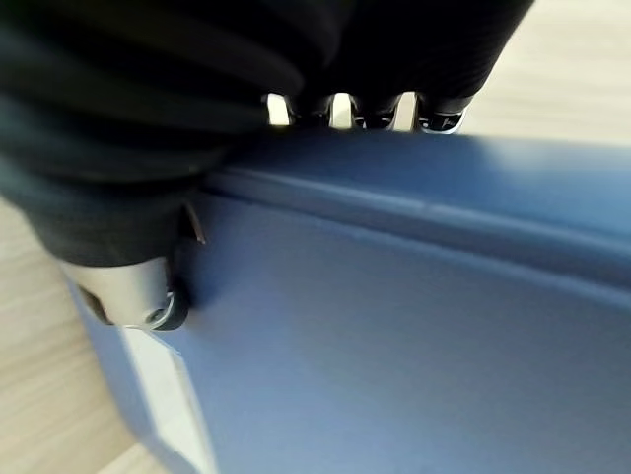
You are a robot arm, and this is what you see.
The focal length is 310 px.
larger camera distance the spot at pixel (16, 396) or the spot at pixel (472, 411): the spot at pixel (16, 396)
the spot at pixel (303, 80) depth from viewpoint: 6.4 centimetres
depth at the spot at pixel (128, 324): 8.7 centimetres
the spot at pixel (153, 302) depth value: 8.3 centimetres
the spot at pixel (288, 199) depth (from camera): 6.0 centimetres
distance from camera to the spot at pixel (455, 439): 6.8 centimetres
